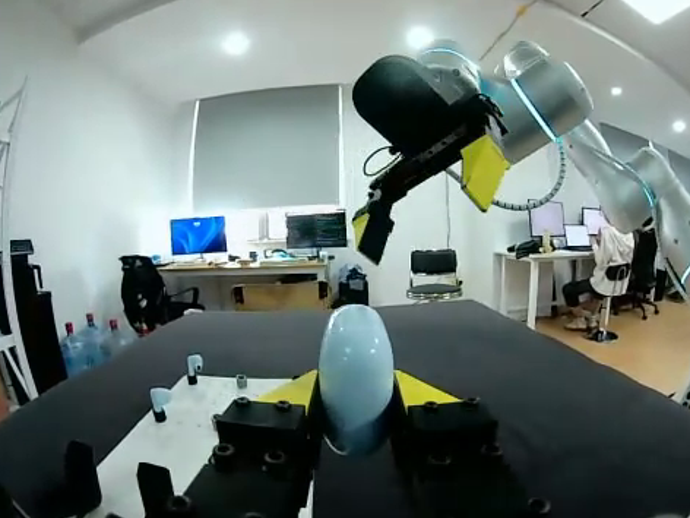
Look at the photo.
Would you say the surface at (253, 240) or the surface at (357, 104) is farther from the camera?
surface at (253, 240)

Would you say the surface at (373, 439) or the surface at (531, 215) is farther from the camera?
surface at (531, 215)

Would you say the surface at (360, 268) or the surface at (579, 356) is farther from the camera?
surface at (360, 268)

